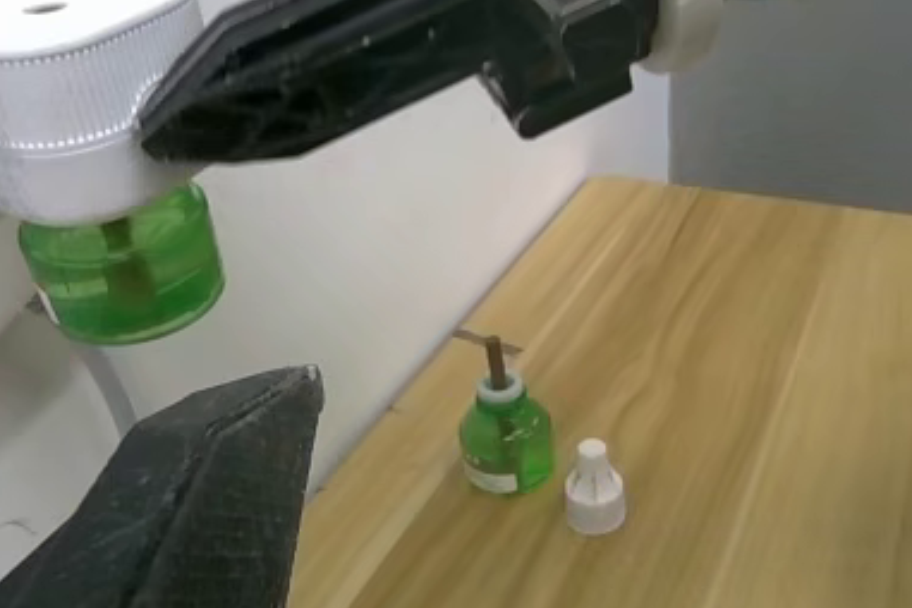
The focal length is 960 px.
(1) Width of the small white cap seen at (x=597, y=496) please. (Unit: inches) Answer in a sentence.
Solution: For the small white cap seen at (x=597, y=496), the width is 1.0 in.
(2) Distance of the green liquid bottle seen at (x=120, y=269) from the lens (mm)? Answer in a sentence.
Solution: The green liquid bottle seen at (x=120, y=269) appears at a camera distance of 200 mm.
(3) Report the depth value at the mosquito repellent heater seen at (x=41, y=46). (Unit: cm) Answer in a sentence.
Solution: The mosquito repellent heater seen at (x=41, y=46) appears at a camera distance of 16.7 cm.
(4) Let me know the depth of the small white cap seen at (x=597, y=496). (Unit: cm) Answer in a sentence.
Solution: From the viewpoint of this photo, the small white cap seen at (x=597, y=496) is 40.5 cm away.
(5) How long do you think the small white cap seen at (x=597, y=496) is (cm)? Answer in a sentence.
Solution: The true length of the small white cap seen at (x=597, y=496), not its pixel size, is 4.3 cm.
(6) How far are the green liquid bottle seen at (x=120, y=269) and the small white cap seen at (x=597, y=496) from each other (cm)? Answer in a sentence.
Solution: The distance separating the green liquid bottle seen at (x=120, y=269) and the small white cap seen at (x=597, y=496) is roughly 24.7 cm.
